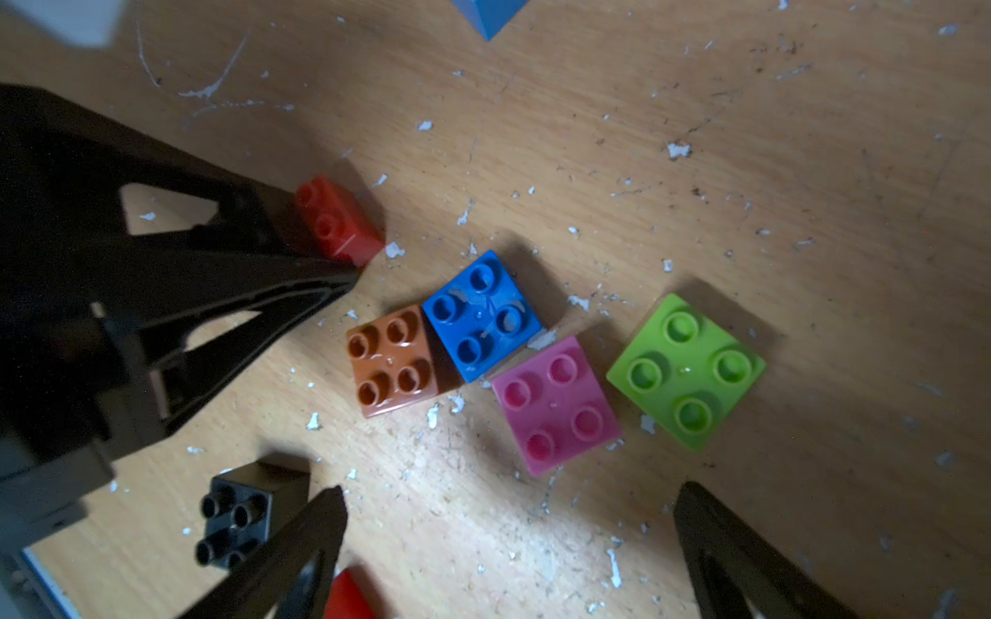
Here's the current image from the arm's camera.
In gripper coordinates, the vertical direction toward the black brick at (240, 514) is down.
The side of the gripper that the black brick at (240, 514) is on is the left.
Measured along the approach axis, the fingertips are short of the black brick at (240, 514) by 2.2 cm.
